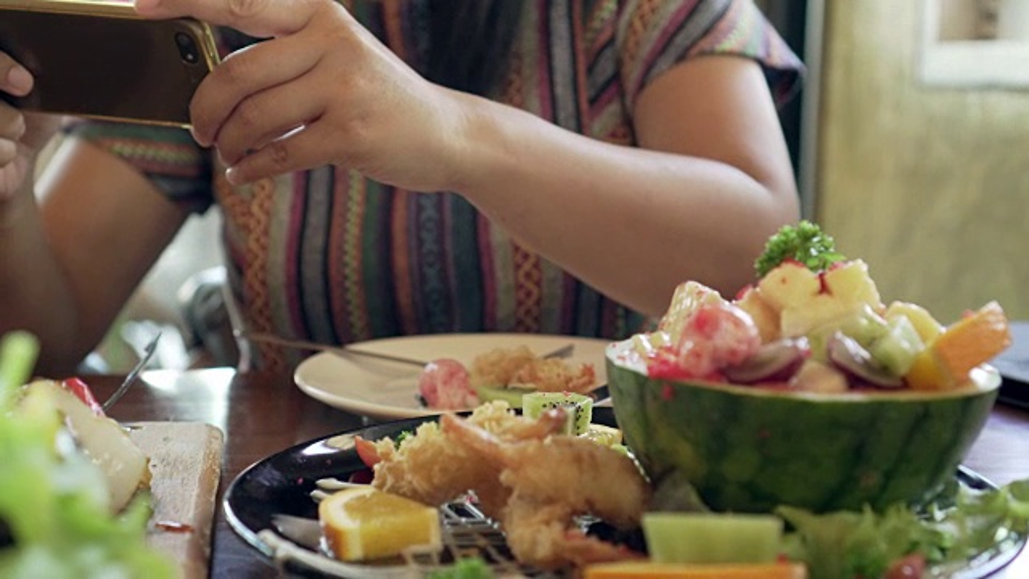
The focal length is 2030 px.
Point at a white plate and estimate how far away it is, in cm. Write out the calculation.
Position in the image: (402, 378)
Edge pixels: (299, 388), (608, 340)
Size in pixels = √((608 - 299)² + (388 - 340)²) = 313 px
Real size ≈ 20.7 cm
Distance from the camera = focal length · real size / size in pixels = 2030 · 20.7 / 313 = 134.3 cm
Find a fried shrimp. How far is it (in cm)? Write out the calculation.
Position in the image: (557, 492)
Edge pixels: (441, 425), (637, 554)
Size in pixels = √((637 - 441)² + (554 - 425)²) = 235 px
Real size ≈ 10.3 cm
Distance from the camera = focal length · real size / size in pixels = 2030 · 10.3 / 235 = 89.0 cm
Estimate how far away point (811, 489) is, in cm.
88.1
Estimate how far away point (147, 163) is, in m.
1.680
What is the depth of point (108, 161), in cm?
167.9
